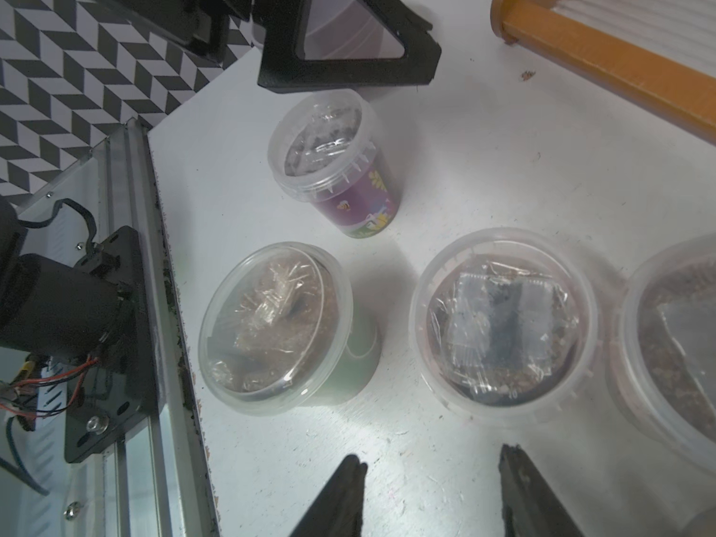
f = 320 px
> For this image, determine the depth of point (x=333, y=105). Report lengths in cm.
Roughly 20.7cm from the viewpoint.
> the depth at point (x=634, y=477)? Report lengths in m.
I'd say 0.115m.
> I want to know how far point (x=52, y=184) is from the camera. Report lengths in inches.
Somewhere near 19.4in.
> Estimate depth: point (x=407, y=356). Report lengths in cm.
Looks like 17.9cm.
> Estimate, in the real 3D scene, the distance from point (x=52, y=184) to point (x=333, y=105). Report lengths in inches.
My estimate is 19.0in.
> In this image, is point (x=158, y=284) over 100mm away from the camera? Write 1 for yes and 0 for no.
1
